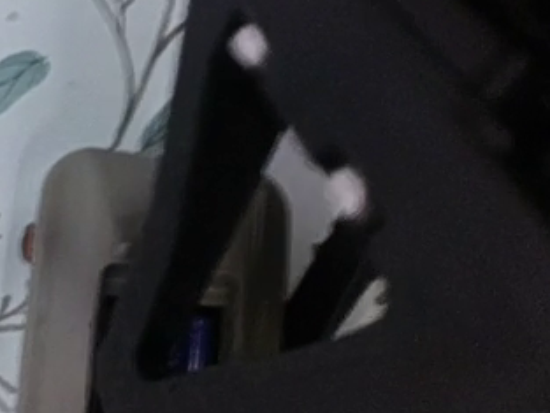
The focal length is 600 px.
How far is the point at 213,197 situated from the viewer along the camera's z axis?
0.268 ft

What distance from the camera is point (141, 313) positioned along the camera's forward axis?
8.8cm

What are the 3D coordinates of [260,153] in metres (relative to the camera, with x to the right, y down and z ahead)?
(-0.002, -0.007, 0.082)

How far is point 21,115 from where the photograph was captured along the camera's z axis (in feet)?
0.39

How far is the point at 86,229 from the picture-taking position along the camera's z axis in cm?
10.4

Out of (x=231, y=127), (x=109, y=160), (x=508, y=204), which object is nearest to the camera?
(x=508, y=204)

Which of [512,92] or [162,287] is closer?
[512,92]

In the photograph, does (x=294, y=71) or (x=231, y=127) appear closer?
(x=294, y=71)

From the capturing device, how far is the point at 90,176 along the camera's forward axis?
0.11 m

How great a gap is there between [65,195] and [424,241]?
0.253 ft

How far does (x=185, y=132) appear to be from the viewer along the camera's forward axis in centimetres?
7.6

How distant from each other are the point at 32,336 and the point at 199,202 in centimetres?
4.7

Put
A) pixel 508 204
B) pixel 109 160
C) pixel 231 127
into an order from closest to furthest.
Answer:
pixel 508 204 < pixel 231 127 < pixel 109 160

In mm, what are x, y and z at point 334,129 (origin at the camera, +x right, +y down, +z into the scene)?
(5, -7, 53)

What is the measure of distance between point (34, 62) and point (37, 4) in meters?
0.01

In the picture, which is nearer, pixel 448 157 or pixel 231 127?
pixel 448 157

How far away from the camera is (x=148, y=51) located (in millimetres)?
131

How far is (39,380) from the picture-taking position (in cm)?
9.9

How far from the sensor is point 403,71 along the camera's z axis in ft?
0.16

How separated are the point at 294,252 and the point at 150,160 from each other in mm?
40

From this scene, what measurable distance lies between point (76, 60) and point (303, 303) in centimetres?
7.2

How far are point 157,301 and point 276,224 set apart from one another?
0.03 metres

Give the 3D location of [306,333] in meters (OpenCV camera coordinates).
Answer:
(0.006, 0.024, 0.113)
